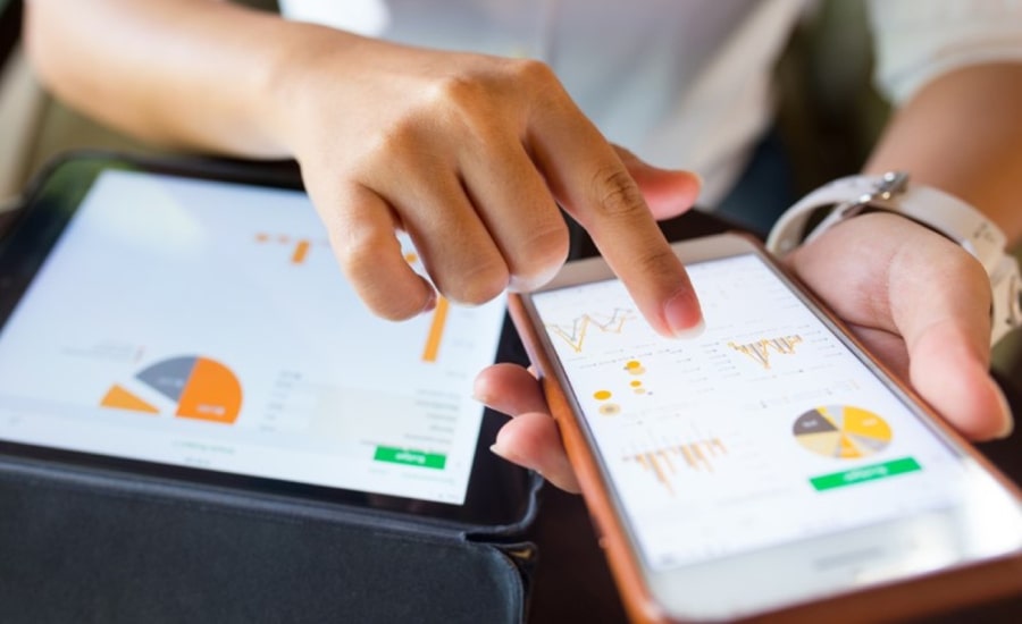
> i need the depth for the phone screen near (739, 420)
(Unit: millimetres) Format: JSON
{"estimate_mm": 240}
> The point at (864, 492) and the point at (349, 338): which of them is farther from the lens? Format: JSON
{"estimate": "point at (349, 338)"}
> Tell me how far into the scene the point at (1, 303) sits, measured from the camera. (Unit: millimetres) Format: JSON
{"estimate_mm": 296}
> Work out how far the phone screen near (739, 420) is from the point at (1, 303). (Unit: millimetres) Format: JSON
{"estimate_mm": 177}
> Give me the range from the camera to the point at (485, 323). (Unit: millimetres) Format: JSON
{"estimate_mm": 293}
